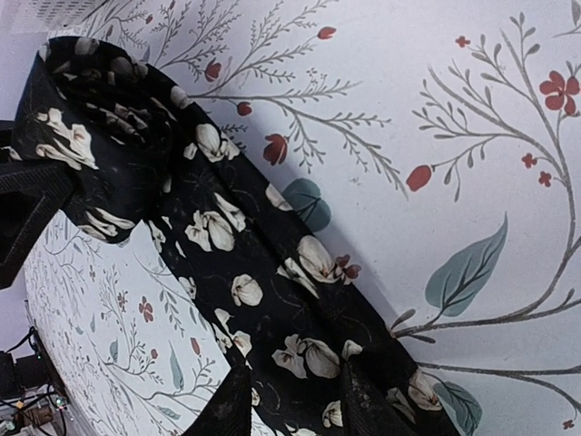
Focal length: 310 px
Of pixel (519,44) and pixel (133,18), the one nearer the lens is pixel (519,44).
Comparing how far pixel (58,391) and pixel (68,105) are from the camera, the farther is pixel (58,391).
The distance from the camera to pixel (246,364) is 10.7 cm.
